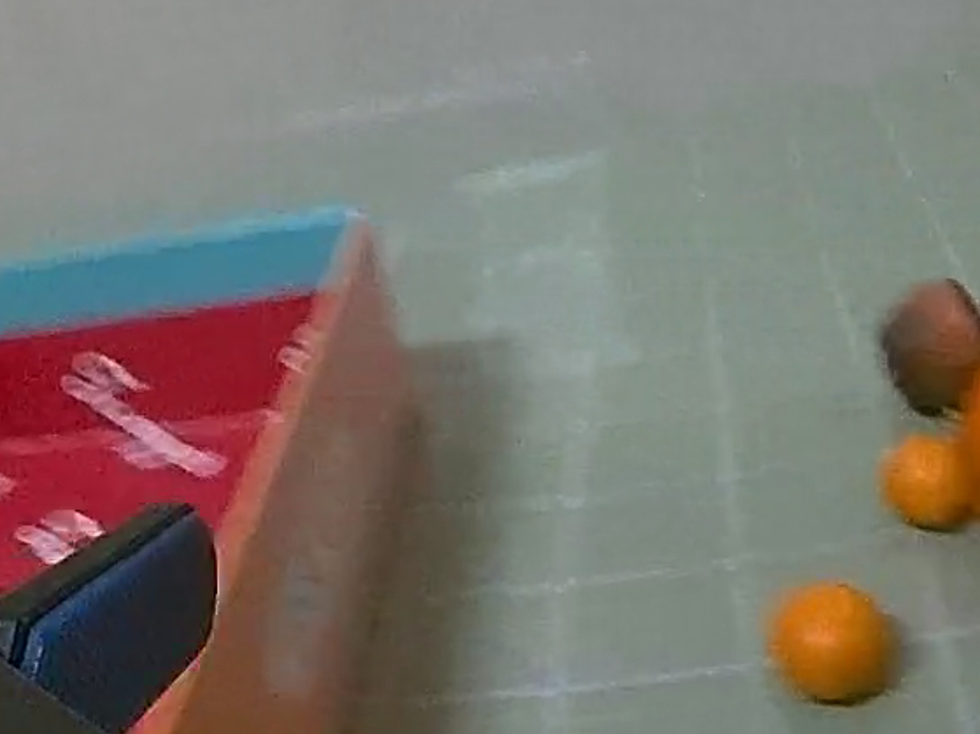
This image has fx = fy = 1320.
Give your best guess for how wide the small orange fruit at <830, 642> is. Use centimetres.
Around 2.3cm
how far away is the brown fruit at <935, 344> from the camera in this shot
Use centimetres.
Around 29.5cm
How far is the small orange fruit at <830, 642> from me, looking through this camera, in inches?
Around 8.6in
